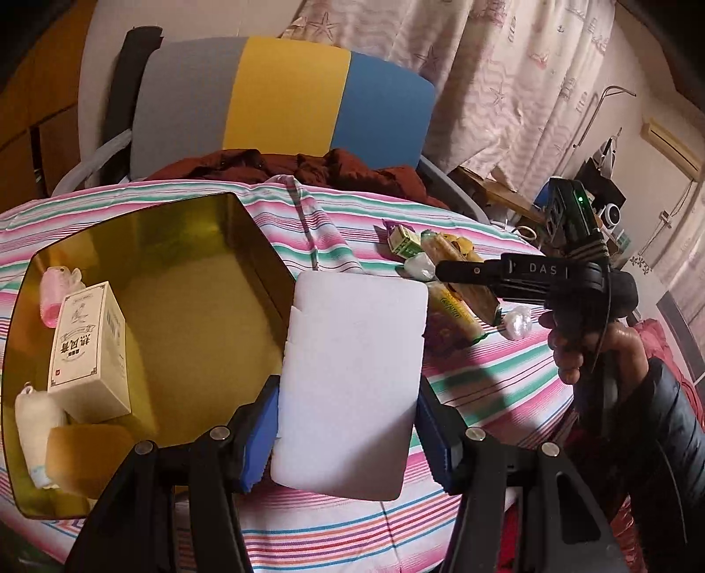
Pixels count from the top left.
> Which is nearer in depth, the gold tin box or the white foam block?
The white foam block.
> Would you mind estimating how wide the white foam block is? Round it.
Around 2 inches.
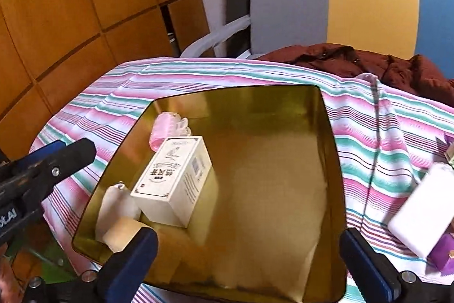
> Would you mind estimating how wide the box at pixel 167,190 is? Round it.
Around 3 inches.
